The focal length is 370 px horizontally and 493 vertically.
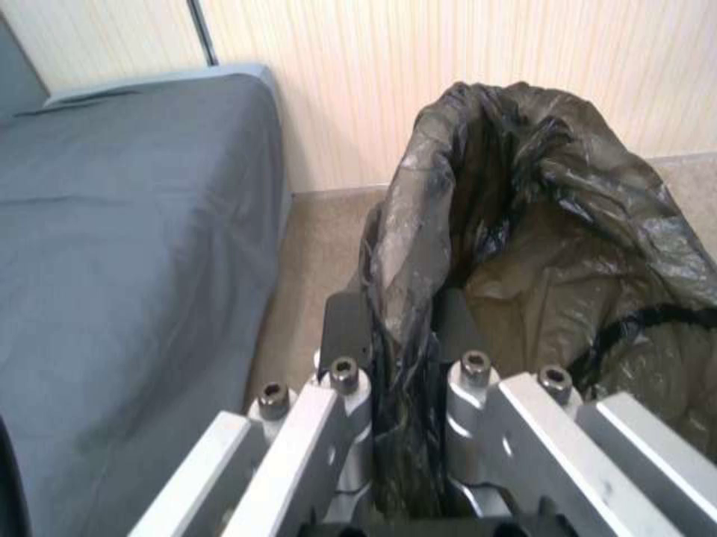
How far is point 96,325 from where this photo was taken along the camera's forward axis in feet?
1.240

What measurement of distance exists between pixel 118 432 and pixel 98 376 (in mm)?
46

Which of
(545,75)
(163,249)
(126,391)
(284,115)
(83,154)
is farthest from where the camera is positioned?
(284,115)

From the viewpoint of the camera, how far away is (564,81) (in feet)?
2.378

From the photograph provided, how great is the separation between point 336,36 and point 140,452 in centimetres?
63.7

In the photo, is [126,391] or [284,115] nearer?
[126,391]

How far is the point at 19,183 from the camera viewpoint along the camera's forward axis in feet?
1.918

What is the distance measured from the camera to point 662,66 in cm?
68.4

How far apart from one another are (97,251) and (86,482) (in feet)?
0.692

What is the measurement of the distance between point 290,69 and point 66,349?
0.594 m

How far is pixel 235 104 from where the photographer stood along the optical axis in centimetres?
64.4

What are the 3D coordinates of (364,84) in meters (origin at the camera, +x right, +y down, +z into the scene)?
(0.015, -0.305, 0.785)

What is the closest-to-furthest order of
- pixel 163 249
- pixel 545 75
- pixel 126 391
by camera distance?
pixel 126 391, pixel 163 249, pixel 545 75

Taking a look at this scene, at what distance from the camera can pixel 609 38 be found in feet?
2.190

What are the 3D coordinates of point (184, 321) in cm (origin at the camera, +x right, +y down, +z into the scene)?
(-20.7, 4.2, 43.7)

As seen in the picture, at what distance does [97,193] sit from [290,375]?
371mm

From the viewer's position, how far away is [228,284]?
52.4 centimetres

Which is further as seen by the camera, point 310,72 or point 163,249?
point 310,72

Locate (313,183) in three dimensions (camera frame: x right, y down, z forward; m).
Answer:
(-0.115, -0.177, 0.959)

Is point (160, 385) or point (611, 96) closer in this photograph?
point (160, 385)

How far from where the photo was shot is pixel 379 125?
83.9 centimetres

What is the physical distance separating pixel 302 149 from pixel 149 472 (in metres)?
0.654

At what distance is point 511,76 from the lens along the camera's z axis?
2.406ft
